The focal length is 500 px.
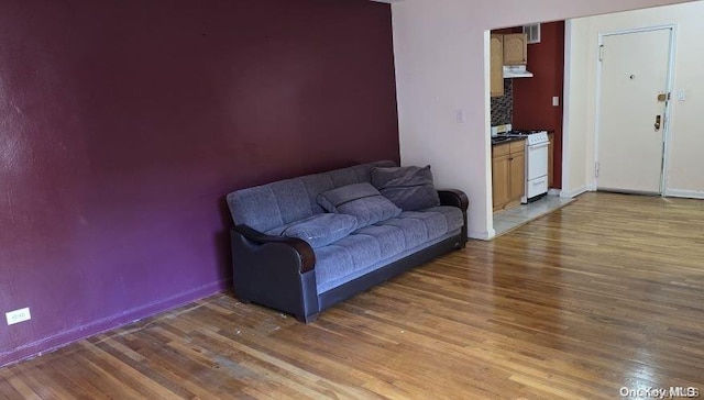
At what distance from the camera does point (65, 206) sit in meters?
3.17

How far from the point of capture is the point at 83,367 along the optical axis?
2934 mm

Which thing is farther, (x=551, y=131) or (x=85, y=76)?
(x=551, y=131)

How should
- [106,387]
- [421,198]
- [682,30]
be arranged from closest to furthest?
[106,387]
[421,198]
[682,30]

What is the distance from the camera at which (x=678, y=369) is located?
249 centimetres

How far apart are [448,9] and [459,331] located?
9.94ft

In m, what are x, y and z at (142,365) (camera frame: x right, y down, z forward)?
(-1.21, 0.96, 2.91)

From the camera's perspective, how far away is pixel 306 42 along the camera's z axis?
4.42 m

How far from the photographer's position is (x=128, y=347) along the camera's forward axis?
3.15 meters

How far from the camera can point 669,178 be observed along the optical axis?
6102 millimetres

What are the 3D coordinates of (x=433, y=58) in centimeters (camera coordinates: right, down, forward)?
(79, -136, 487)

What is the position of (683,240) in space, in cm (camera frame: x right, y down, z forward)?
(295, 36, 449)

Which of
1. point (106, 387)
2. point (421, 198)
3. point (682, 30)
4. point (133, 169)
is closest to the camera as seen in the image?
point (106, 387)

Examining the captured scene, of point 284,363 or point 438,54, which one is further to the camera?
point 438,54

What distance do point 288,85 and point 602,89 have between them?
4317mm

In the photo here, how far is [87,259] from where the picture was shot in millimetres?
3281

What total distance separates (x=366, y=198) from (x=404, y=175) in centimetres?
58

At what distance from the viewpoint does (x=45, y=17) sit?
3.00m

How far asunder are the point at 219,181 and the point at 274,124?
2.29ft

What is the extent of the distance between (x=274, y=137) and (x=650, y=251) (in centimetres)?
332

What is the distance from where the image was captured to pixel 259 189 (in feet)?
12.5

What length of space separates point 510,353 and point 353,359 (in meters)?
0.86

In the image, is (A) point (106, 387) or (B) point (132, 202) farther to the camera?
(B) point (132, 202)
